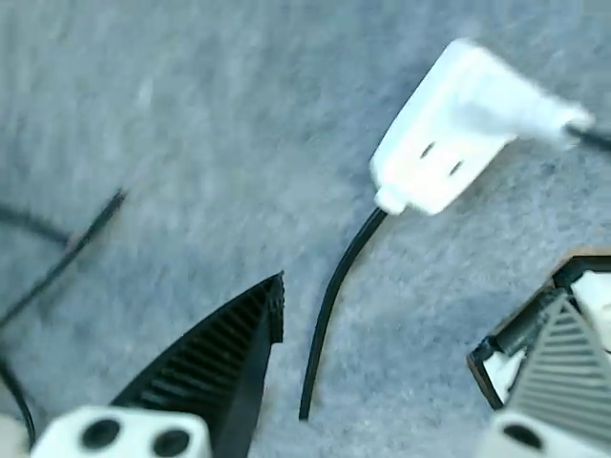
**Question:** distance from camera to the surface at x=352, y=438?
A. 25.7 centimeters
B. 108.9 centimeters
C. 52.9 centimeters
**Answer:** A. 25.7 centimeters

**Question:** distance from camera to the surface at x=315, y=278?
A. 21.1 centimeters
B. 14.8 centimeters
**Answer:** A. 21.1 centimeters

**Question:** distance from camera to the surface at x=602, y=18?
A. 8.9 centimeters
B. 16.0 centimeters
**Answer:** B. 16.0 centimeters

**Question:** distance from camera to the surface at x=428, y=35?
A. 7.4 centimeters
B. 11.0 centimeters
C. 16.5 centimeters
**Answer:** C. 16.5 centimeters

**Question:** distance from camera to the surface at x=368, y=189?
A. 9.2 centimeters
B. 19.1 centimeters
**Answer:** B. 19.1 centimeters

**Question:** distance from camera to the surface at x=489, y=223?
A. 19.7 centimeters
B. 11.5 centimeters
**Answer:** A. 19.7 centimeters

